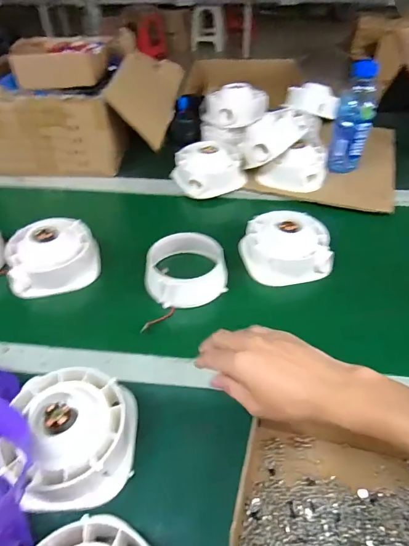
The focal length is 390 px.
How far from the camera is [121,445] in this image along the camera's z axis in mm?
431

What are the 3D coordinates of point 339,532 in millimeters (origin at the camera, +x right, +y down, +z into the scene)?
(127, 245, 370)

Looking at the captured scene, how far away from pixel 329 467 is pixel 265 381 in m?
0.171

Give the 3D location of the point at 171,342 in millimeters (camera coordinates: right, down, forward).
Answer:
(-62, 130, 733)

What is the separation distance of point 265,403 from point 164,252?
0.325m

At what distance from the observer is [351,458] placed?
41.9cm

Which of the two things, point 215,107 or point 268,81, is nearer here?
point 215,107

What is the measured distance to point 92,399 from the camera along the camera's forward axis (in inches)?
16.41

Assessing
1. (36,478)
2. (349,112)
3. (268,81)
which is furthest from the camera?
(268,81)

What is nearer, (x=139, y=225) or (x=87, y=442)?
(x=87, y=442)

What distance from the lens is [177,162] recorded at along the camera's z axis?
79.9cm

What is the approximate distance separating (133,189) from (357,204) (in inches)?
18.77

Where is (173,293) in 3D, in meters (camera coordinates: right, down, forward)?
(-0.045, 0.029, 0.572)

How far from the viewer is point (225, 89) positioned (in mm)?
894

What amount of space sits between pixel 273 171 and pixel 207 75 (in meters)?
1.034

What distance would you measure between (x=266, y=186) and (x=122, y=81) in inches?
14.44

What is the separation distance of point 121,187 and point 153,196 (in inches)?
2.88

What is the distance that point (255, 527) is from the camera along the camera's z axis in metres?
0.376

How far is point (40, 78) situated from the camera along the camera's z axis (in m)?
0.861

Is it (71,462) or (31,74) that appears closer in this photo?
(71,462)

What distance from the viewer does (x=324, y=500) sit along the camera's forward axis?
39.1 cm

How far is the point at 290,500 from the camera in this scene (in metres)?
0.393

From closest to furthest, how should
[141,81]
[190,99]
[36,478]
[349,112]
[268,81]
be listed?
[36,478]
[349,112]
[141,81]
[190,99]
[268,81]
